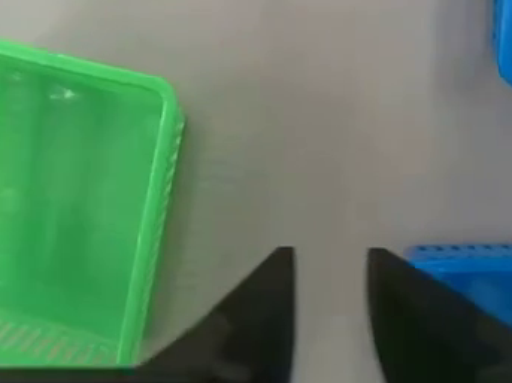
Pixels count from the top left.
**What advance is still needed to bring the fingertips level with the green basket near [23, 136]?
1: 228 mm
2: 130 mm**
2

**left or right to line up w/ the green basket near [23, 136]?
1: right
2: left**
2

